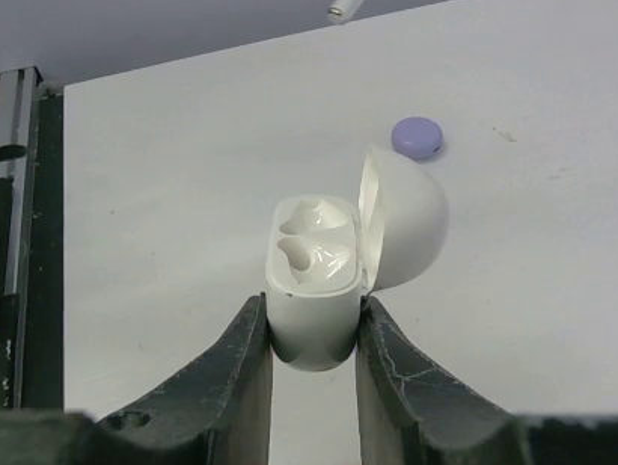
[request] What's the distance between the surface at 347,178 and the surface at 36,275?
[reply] around 28.8 centimetres
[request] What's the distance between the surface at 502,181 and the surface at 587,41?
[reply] around 26.2 centimetres
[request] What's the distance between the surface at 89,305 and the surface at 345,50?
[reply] around 41.1 centimetres
